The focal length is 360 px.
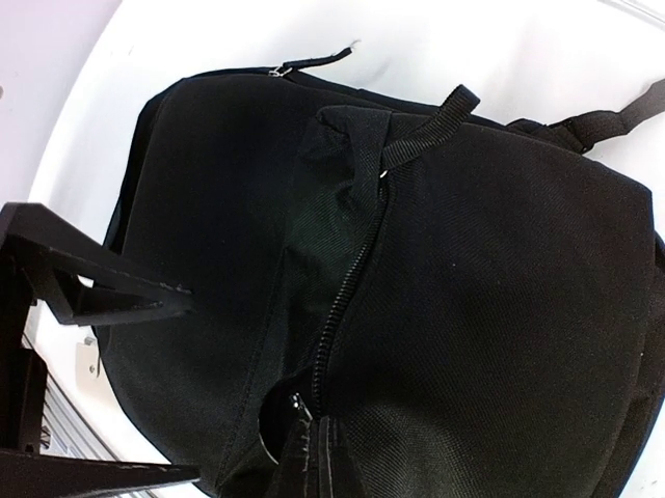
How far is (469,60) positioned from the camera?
0.268 meters

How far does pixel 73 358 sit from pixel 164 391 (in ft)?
1.072

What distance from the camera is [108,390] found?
1.140ft

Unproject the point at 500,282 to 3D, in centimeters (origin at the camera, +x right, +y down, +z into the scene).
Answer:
(6.1, 1.1, 11.4)

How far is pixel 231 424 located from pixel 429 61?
1.050 ft

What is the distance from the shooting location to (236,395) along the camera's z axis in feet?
0.609

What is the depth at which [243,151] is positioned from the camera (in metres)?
0.193

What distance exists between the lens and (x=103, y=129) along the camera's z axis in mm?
433

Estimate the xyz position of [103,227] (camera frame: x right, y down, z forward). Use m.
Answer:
(-0.286, -0.029, 0.402)

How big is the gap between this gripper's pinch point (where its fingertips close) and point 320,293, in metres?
0.084

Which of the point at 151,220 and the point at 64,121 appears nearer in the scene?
the point at 151,220

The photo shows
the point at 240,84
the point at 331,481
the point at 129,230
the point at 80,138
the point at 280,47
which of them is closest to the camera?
the point at 331,481

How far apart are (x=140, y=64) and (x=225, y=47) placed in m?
0.162

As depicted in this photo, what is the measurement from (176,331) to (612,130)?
0.353 m

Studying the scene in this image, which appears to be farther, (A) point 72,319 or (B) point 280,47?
(B) point 280,47

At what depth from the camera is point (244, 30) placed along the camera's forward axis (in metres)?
0.360

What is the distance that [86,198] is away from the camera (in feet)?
1.395

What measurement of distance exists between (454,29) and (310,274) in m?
0.271

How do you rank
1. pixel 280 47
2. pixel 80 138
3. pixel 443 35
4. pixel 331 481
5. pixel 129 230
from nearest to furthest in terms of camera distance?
pixel 331 481 < pixel 129 230 < pixel 443 35 < pixel 280 47 < pixel 80 138

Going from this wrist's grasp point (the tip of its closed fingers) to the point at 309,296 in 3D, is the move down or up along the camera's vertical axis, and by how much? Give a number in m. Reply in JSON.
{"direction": "up", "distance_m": 0.028}

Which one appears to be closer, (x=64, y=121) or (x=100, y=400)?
(x=100, y=400)

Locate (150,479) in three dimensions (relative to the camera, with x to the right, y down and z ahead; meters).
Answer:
(-0.052, 0.069, 0.083)

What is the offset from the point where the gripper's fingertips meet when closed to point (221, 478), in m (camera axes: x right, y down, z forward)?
(-0.061, 0.080, 0.077)

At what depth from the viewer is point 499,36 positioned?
0.853ft

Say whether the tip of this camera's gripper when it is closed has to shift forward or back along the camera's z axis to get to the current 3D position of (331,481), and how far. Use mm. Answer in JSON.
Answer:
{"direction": "back", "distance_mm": 32}

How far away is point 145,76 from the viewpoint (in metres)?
0.413

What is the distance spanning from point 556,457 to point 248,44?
17.18 inches
